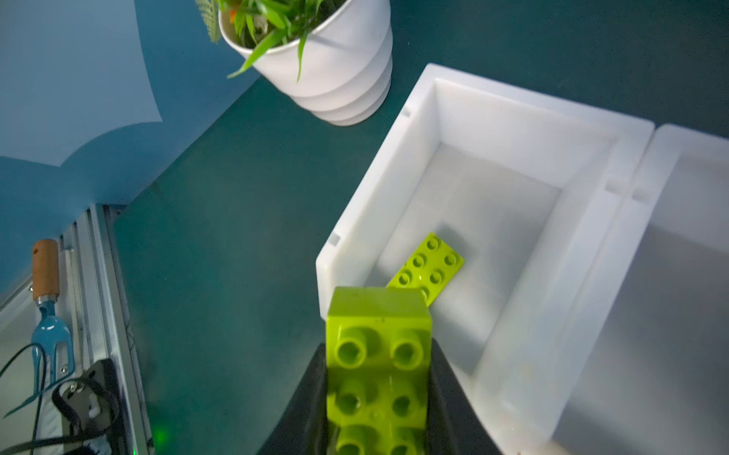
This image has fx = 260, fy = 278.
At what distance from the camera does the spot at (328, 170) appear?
10.5 inches
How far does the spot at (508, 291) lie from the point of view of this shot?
7.3 inches
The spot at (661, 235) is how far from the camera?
6.5 inches
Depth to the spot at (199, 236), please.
11.9 inches
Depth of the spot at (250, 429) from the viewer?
8.8 inches
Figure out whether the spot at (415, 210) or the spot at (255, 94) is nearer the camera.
the spot at (415, 210)
